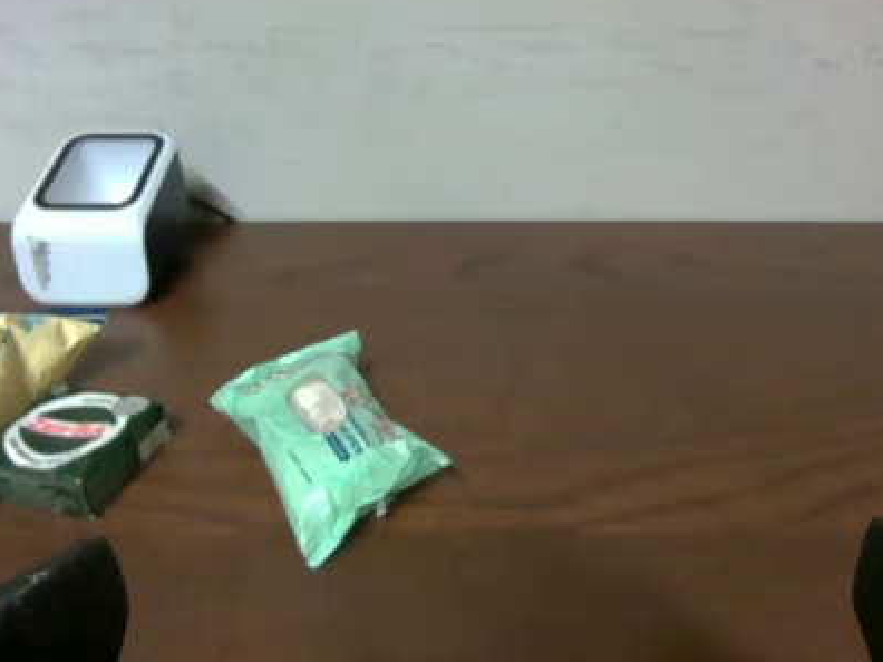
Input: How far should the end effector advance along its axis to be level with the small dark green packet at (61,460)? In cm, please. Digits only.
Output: 19.8
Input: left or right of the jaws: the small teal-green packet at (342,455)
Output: left
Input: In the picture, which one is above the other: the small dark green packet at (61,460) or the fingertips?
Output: the small dark green packet at (61,460)
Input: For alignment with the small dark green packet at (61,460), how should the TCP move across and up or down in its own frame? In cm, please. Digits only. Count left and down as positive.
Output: 18.7, 11.7
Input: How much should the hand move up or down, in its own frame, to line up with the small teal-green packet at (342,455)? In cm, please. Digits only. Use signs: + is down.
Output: 11.1
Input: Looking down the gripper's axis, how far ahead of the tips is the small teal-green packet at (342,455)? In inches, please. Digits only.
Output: 7.6
